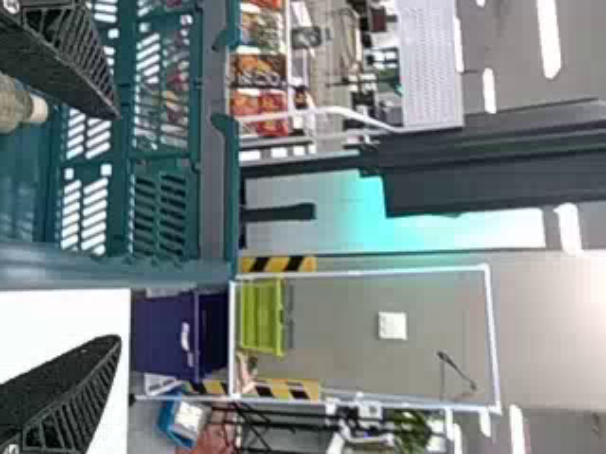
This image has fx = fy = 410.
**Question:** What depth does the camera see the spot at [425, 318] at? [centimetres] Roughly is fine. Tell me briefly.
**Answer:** Looks like 199 cm.

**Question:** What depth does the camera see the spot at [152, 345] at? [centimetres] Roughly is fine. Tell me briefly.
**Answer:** Looks like 172 cm.

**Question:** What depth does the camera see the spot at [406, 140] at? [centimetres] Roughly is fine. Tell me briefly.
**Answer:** Looks like 143 cm.

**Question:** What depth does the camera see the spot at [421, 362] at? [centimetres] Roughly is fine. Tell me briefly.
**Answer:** Looks like 197 cm.

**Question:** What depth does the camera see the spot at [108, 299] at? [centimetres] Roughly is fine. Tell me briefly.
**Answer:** Looks like 62 cm.

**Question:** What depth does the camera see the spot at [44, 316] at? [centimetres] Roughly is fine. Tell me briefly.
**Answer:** Looks like 52 cm.

